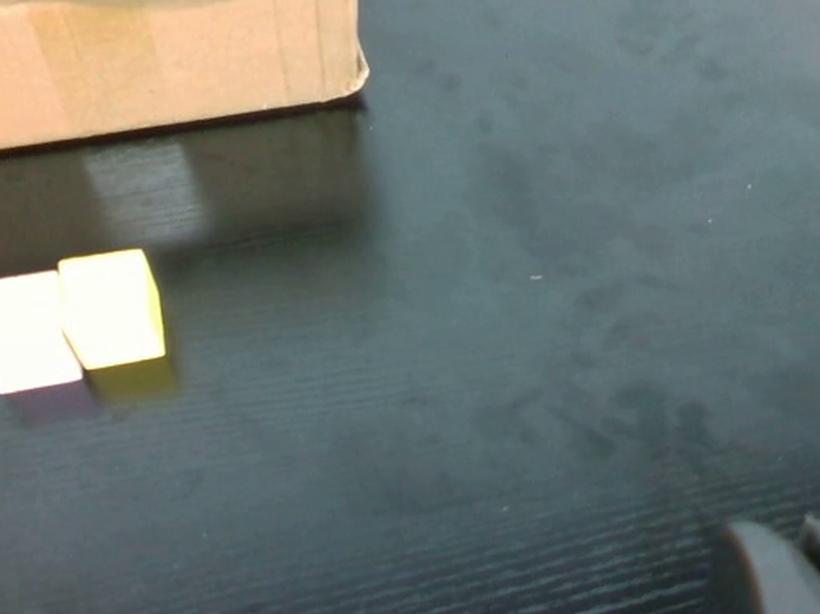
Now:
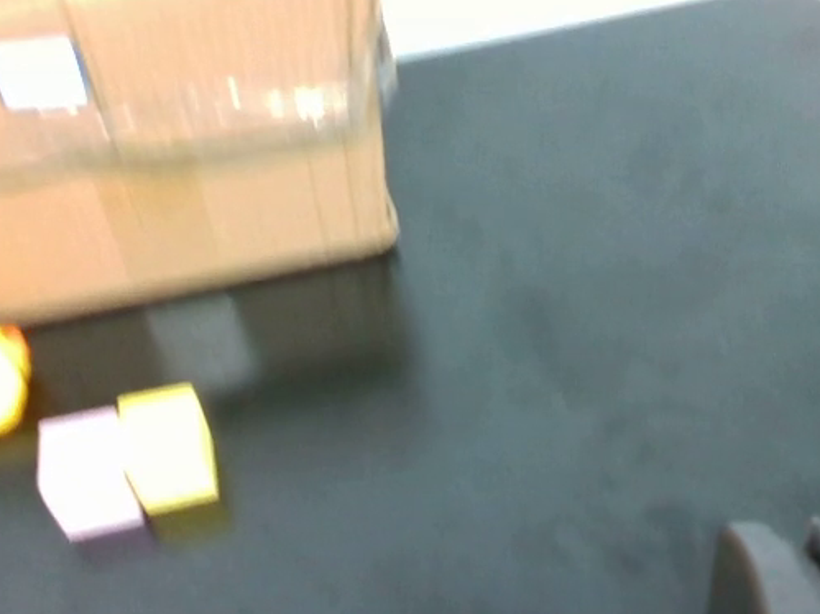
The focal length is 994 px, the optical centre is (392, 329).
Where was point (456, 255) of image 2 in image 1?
[430, 111]
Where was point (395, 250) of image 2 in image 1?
[363, 98]
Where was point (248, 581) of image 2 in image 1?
[198, 449]
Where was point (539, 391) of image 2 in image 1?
[515, 262]
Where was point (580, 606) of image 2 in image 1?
[548, 486]
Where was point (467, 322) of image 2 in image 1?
[440, 184]
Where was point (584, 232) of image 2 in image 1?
[569, 93]
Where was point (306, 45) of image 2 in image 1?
out of view
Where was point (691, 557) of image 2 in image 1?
[664, 439]
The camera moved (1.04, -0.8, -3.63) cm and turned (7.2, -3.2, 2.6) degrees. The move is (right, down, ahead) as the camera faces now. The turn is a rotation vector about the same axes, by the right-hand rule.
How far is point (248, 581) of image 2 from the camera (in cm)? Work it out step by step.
In image 1: (198, 449)
Lens distortion: small
With the camera's turn undone = (198, 449) rotated by (-7.2, 3.2, -2.6) degrees = (260, 584)
Disparity in x = 260 - 248 = 12 px
Pixels from centre = 260 - 392 = -132 px
Depth = (focal length * move right - pixels from centre * move ahead) / disparity = (994 * 1.04 - (-132) * (-3.63)) / 12 = (1033.76 - 479.16) / 12 = 554.6 / 12 = 46.2 cm
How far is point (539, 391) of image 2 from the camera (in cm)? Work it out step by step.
In image 1: (515, 262)
Lens distortion: small
With the camera's turn undone = (515, 262) rotated by (-7.2, 3.2, -2.6) degrees = (571, 380)
Disparity in x = 571 - 539 = 32 px
Pixels from centre = 571 - 392 = 179 px
Depth = (focal length * move right - pixels from centre * move ahead) / disparity = (994 * 1.04 - 179 * (-3.63)) / 32 = (1033.76 - (-649.77)) / 32 = 1683.53 / 32 = 52.6 cm
